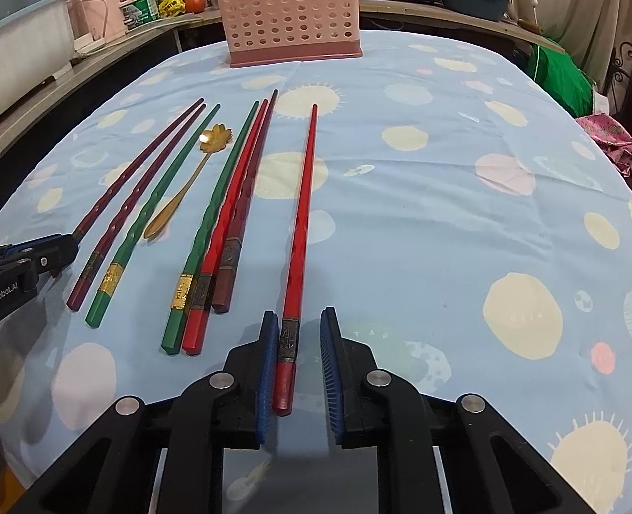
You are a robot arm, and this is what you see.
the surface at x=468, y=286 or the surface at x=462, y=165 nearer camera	the surface at x=468, y=286
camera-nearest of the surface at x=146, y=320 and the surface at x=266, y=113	the surface at x=146, y=320
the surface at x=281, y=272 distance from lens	148 millimeters
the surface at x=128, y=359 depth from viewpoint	121 millimeters
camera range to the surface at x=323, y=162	199 millimeters
